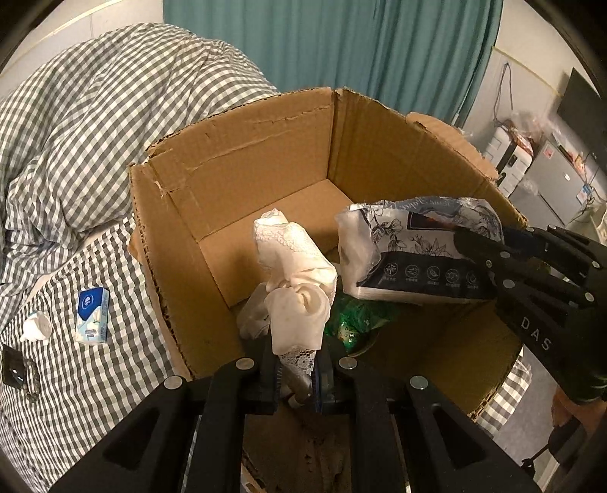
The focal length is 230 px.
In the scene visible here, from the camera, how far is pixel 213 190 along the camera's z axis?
23.8 centimetres

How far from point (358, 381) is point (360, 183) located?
0.865 ft

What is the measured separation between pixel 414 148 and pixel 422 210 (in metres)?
0.10

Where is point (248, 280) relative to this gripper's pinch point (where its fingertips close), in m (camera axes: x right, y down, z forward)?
(-0.051, -0.012, 0.128)

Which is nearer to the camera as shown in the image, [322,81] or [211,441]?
[211,441]

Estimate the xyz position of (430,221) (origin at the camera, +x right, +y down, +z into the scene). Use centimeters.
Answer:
(8.9, -2.5, 13.3)

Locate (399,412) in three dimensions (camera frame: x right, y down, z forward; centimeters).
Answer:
(3.5, 5.1, 6.1)

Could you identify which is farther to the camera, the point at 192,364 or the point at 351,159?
the point at 351,159

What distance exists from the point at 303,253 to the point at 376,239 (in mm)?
69

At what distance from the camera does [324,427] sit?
180 mm

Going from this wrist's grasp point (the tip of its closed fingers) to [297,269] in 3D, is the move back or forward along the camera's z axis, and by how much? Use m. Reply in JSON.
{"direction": "back", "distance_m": 0.027}

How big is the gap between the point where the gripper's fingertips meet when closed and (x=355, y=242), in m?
0.07

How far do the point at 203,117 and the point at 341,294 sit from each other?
327 mm

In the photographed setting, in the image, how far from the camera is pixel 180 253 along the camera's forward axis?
17.0 centimetres

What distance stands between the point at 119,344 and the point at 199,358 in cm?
21.1

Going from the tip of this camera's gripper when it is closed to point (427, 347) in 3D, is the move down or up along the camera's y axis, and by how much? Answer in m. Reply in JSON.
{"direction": "down", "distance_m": 0.061}

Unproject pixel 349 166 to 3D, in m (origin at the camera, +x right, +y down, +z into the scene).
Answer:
(0.072, -0.121, 0.282)

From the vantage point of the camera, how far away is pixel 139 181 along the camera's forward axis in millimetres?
147

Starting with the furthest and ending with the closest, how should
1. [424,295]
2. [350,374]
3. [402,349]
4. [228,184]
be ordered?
[228,184]
[402,349]
[424,295]
[350,374]

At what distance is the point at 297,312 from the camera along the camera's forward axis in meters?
0.09

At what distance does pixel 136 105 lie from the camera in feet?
0.71

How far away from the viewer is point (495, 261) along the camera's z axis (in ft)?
0.34

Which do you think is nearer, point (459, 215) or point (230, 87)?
point (459, 215)

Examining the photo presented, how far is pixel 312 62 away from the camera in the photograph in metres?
1.24

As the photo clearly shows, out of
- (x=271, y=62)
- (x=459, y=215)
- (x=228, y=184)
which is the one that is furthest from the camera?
(x=271, y=62)

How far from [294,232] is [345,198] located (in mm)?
233

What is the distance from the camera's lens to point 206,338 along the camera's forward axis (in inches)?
4.78
